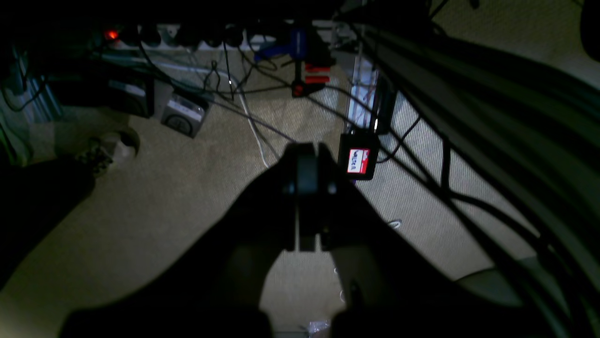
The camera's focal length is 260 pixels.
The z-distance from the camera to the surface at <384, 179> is 82.9 centimeters.
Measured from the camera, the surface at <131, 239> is 95.6 centimeters away.
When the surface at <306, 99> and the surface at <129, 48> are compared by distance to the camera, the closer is the surface at <129, 48>.
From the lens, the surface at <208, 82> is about 64.8 centimeters away.
